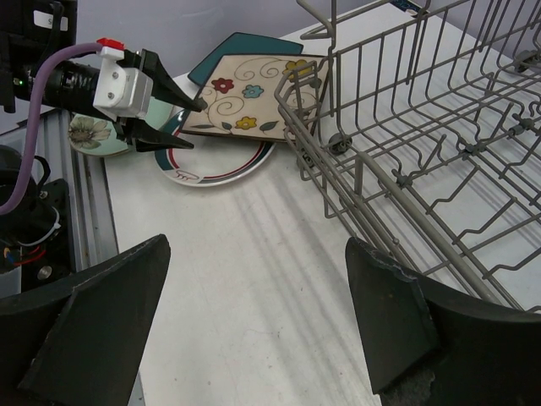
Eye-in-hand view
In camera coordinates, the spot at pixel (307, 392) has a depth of 0.326 m.
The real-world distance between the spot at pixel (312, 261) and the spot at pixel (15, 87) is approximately 0.367 m.
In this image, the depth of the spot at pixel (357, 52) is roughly 0.630 m.
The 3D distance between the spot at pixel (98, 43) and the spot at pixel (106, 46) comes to 0.011 m.
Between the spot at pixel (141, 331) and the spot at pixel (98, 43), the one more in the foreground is the spot at pixel (141, 331).
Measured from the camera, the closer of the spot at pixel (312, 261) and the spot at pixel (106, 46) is the spot at pixel (106, 46).
